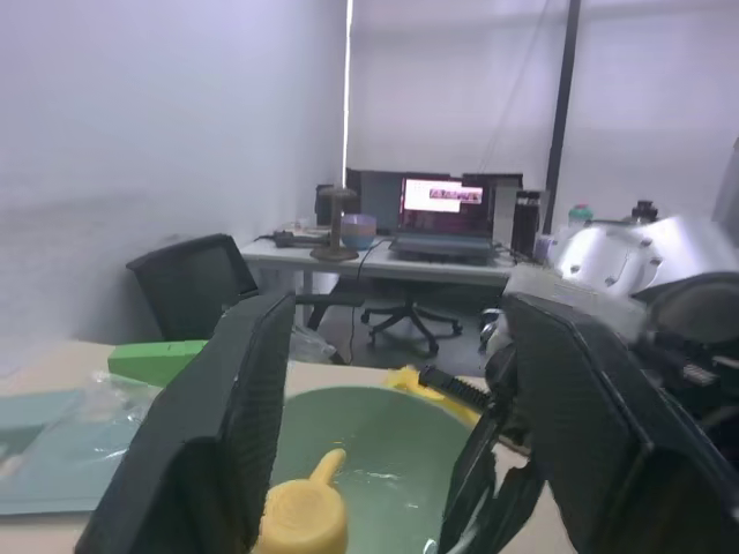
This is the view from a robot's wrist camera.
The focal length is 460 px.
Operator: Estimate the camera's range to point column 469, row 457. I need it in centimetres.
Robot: 19.8 cm
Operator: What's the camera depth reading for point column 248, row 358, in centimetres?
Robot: 6.9 cm
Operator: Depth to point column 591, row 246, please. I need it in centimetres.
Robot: 25.0 cm
